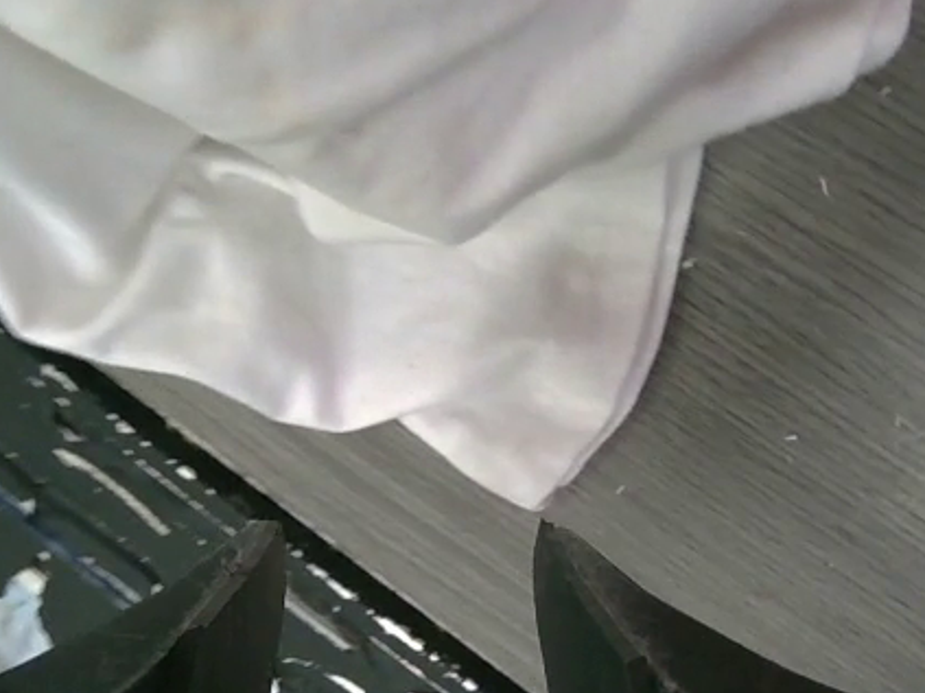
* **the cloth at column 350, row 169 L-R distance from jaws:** Left 1 centimeter
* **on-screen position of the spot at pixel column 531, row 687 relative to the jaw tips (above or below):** Below
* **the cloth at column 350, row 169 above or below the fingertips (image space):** Above
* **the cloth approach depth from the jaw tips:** 4 centimeters
